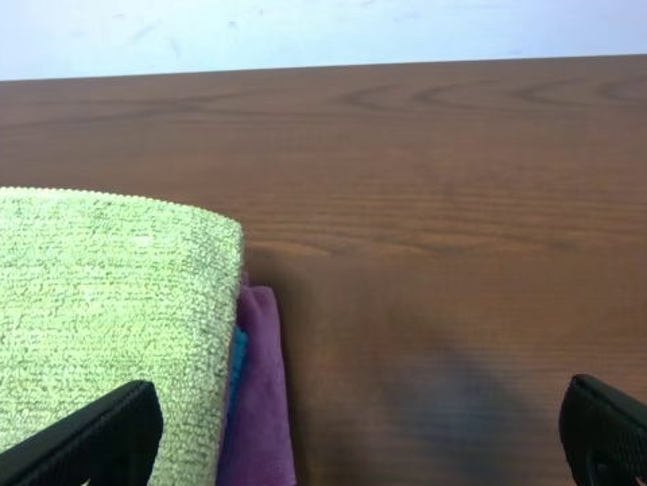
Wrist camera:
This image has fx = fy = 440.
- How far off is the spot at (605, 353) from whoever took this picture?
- Around 24.3 centimeters.
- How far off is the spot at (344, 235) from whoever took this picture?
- Around 33.9 centimeters.
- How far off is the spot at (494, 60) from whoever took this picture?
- Around 56.0 centimeters.
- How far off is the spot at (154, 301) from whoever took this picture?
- Around 17.9 centimeters.
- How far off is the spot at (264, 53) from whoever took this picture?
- Around 61.3 centimeters.
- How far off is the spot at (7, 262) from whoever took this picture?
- Around 18.2 centimeters.
